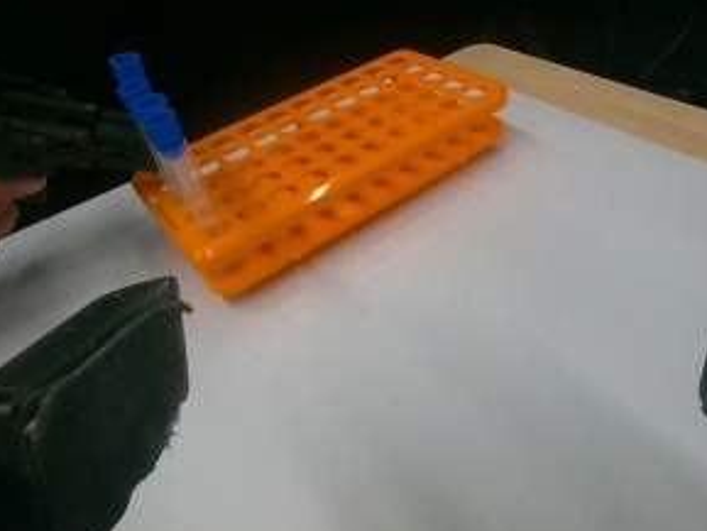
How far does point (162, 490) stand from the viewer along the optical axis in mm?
248

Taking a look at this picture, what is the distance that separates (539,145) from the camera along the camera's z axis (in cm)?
39.1

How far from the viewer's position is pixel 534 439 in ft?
0.749

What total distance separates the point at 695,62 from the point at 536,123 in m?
1.235

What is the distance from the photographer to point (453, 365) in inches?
10.42

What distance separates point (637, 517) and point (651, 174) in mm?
231

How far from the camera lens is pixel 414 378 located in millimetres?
265

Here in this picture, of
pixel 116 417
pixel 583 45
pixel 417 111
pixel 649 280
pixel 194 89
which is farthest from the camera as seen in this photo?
pixel 583 45

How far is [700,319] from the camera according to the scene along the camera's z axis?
25.4 centimetres

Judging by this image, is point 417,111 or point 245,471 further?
point 417,111

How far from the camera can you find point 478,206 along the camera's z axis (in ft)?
1.156

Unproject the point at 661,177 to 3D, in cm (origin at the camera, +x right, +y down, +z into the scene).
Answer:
(20.4, -5.8, 33.8)

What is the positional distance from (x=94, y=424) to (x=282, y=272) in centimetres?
27.5

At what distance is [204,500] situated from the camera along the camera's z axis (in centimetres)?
24.0

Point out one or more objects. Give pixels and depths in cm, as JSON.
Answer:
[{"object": "orange rack", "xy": [360, 135], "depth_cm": 35.9}]

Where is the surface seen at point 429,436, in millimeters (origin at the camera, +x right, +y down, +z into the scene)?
(35, 78, 240)

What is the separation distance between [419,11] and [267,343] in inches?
51.06

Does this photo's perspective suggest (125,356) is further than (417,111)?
No
